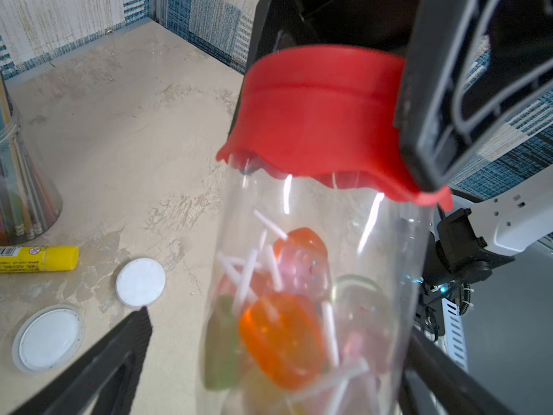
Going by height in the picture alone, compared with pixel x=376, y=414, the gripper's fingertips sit higher.
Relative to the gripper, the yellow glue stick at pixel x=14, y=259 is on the left.
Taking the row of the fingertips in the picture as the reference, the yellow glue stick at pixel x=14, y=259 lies above it.
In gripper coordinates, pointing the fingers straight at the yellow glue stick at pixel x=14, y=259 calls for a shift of 25.7 cm left and 9.4 cm down.
